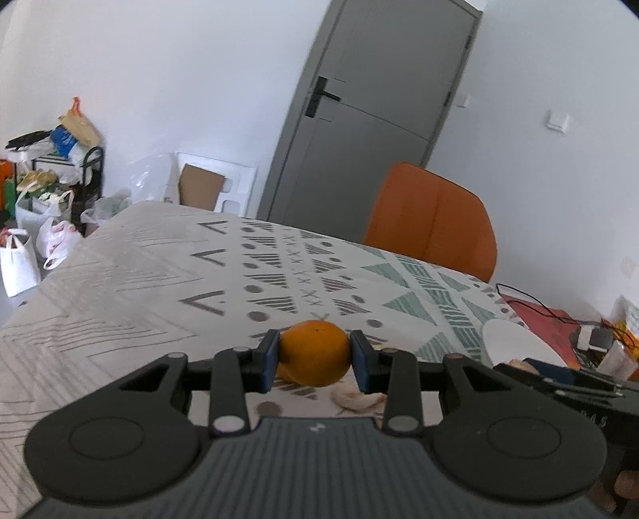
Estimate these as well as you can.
How far away does the patterned desk located at (120, 279) sit from the point where this was shot? No need to be exact. Write numbers in words.
Two hundred forty-seven millimetres
Check if point (490, 305) is closer to camera than point (549, 311). Write 1 for yes and 0 for no.
1
How much more remote from the camera is point (123, 60) than point (234, 220)? No need to be exact. Write numbers in words.
Six hundred twenty-five millimetres
Give me the depth of point (559, 218). No need to be exact. Write numbers in words.
Eight hundred fourteen millimetres
What's the depth to point (466, 367)? No need to be exact. Write numbers in words.
Eighty-seven millimetres
What distance separates point (302, 197) from the camera? No need to be exact. Write numbers in words.
One thousand seven hundred two millimetres
Distance between the patterned desk located at (120, 279) and point (123, 60) please
No need to be exact. Write numbers in words.
One thousand six hundred fifty-five millimetres
